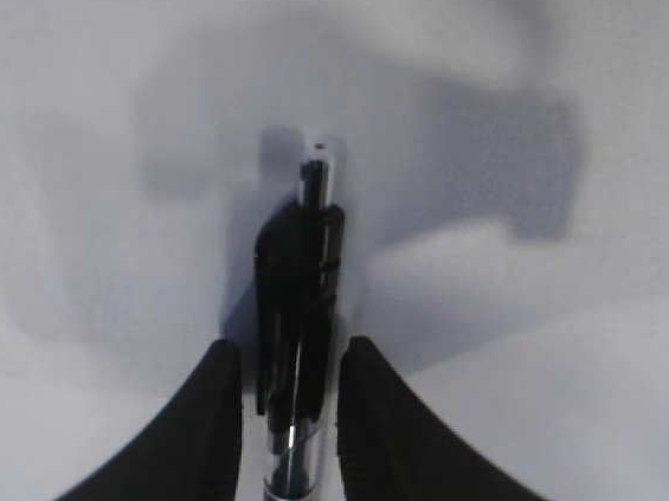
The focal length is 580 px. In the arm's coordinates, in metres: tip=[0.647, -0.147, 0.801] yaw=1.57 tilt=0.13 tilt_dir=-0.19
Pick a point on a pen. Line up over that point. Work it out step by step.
Pen: at (298, 242)
Spot straight below the gripper: (286, 356)
Gap right in the picture ≈ 0.002 m
Gap up in the picture ≈ 0.032 m
Picture right, in the arm's axes = (cos(yaw), sin(yaw)) = (cos(1.57), sin(1.57)) = (0.001, 1.000)
Picture up, in the arm's axes = (-sin(yaw), cos(yaw)) = (-1.000, 0.001)
Move = gap right × picture right + gap up × picture up = 0.002 × (0.001, 1.000) + 0.032 × (-1.000, 0.001) = (-0.032, 0.002) m
Target = tip + move = (0.647, -0.147) + (-0.032, 0.002) = (0.615, -0.145) m
Distance to move = √((-0.032)² + 0.002²) = 0.032 m
Already lined up (within 0.02 m)? 0.032 ≥ 0.02, so no
